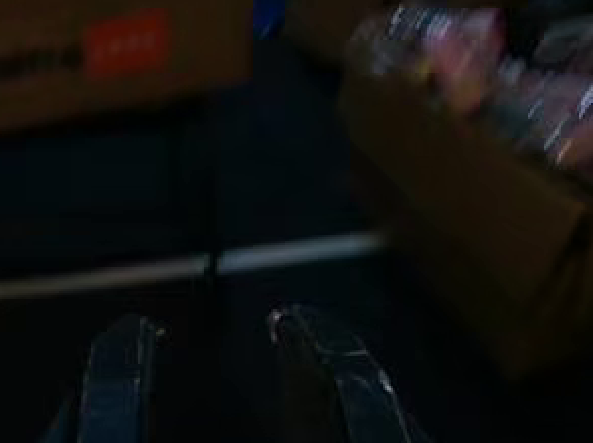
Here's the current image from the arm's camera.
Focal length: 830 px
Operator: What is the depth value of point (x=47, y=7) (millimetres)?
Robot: 822 mm.
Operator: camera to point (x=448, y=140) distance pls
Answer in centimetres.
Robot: 113.5 cm.
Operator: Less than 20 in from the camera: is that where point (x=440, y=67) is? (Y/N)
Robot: N.
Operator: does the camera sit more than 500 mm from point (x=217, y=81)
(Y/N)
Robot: Y.
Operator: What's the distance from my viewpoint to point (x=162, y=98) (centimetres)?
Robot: 95.7 cm.
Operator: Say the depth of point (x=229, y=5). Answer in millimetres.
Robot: 931 mm.
